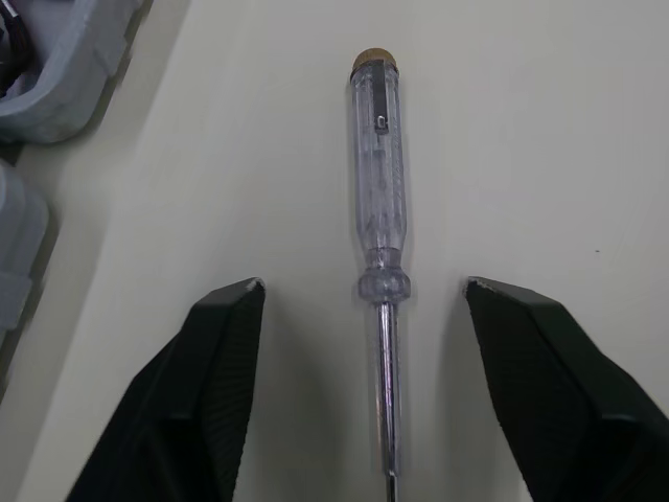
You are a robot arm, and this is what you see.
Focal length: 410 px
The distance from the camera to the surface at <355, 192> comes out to 0.11 meters.
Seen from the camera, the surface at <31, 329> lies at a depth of 0.11 meters.
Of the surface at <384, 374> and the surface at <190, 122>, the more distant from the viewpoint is the surface at <190, 122>.
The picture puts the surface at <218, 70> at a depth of 0.13 meters.
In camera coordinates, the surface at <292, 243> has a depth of 0.11 meters.
